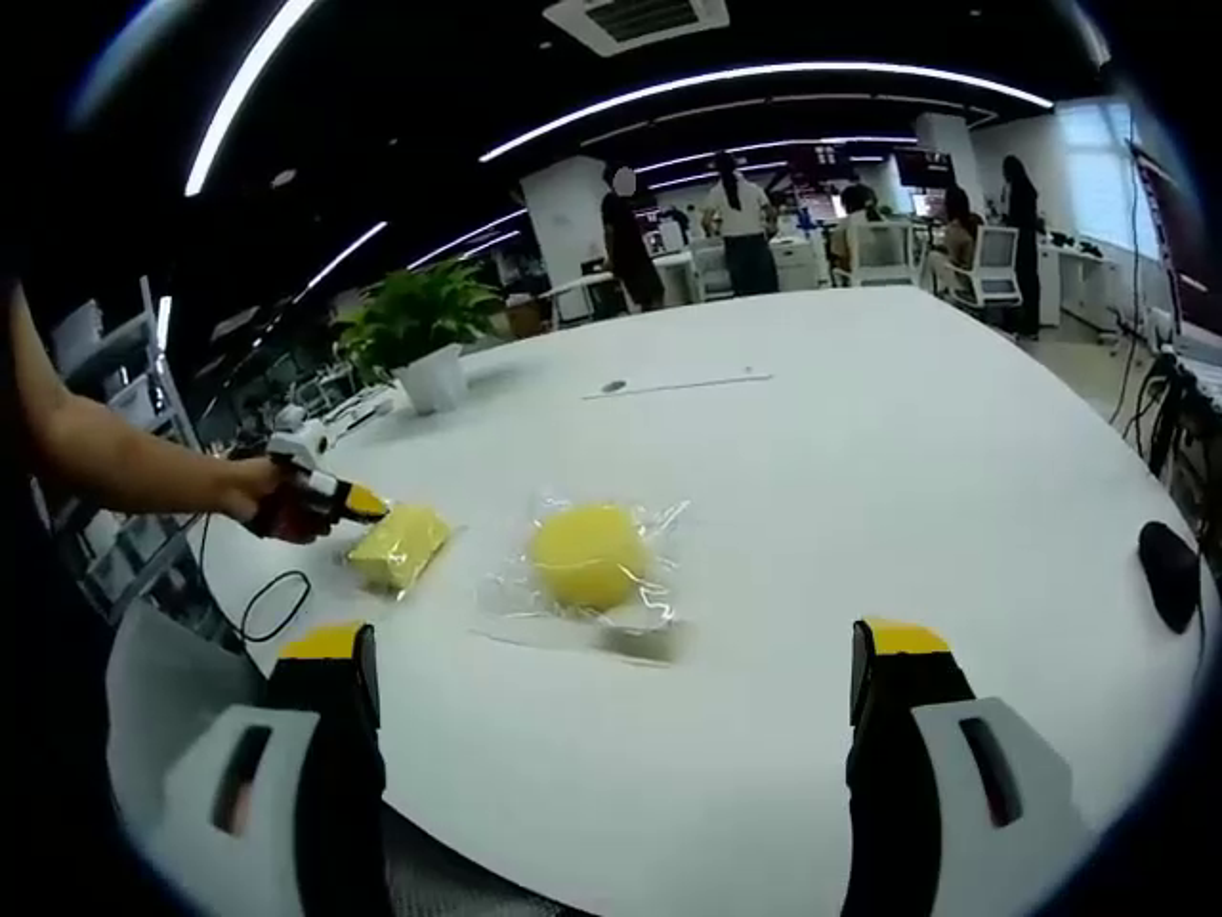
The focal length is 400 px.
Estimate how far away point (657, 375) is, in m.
0.62
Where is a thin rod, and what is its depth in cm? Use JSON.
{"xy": [678, 384], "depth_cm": 56.8}
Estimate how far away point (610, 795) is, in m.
0.14
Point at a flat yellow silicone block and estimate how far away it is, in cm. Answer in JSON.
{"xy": [401, 545], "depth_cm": 34.3}
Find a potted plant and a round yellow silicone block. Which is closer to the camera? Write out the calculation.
Potted plant: pixel (424, 321), depth ≈ 73.5 cm
Round yellow silicone block: pixel (589, 553), depth ≈ 25.5 cm
Depths: 25.5 < 73.5
Closer: round yellow silicone block
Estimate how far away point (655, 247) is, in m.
4.64
